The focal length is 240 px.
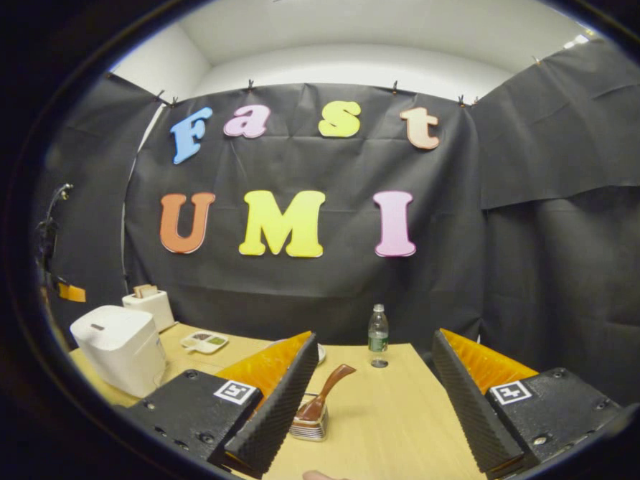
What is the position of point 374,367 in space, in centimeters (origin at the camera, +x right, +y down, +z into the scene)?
(13.9, 42.9, 56.8)

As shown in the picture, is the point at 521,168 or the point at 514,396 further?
the point at 521,168

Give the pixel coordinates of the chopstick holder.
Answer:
[310,421]

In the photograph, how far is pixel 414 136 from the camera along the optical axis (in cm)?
88.0

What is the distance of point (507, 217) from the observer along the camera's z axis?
2.259 feet

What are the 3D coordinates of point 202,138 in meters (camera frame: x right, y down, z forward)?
(-0.619, -0.556, 0.930)

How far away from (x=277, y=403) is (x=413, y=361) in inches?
26.82

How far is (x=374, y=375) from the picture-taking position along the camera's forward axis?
1.718 ft

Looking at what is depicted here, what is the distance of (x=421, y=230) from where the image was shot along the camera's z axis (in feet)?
2.817

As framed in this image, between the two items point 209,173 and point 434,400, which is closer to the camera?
point 434,400

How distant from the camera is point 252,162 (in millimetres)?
932

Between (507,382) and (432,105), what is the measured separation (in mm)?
1280

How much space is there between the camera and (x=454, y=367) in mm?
86

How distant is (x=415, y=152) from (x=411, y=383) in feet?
3.260

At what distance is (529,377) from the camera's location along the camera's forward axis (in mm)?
47

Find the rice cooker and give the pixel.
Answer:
(118,344)

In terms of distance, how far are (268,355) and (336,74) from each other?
4.465 feet

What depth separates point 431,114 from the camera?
2.898ft

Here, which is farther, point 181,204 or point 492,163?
point 181,204
